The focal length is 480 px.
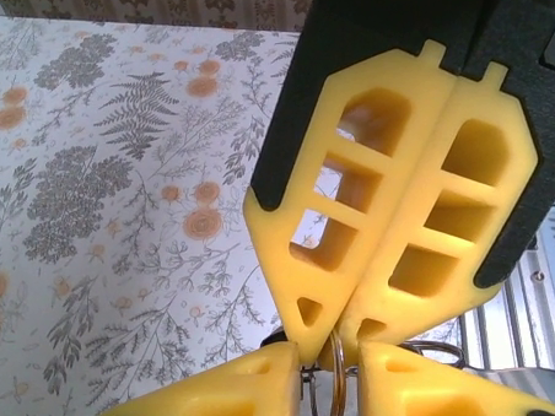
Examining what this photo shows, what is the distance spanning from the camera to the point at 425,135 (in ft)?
0.264

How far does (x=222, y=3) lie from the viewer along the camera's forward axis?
0.745 m

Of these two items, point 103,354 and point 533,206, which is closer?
point 533,206

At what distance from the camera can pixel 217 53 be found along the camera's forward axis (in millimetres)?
672

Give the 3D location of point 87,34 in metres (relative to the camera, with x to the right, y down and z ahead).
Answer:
(-0.277, -0.254, 0.713)

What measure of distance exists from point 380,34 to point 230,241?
42.2 centimetres

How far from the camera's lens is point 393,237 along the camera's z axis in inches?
3.40

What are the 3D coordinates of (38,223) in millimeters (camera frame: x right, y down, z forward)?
(-245, 16, 515)

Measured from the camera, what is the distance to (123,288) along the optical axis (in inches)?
18.27

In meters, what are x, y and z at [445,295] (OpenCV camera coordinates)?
(0.032, 0.017, 0.090)

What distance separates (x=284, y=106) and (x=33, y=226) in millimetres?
501

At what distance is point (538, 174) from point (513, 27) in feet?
0.086

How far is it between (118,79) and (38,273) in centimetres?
28.9

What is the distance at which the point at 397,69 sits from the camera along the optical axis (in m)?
0.077

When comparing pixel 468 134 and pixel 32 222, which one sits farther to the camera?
pixel 32 222

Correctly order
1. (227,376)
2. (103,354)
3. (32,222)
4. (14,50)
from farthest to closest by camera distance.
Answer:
1. (14,50)
2. (32,222)
3. (103,354)
4. (227,376)

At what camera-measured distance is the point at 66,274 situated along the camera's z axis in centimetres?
47.7

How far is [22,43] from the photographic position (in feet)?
2.318

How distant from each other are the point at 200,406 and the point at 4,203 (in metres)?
0.538

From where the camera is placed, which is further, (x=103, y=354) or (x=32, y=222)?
(x=32, y=222)

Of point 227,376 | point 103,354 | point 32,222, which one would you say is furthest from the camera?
point 32,222

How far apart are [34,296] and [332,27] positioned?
46.7cm

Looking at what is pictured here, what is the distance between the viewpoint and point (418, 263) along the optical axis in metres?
0.096
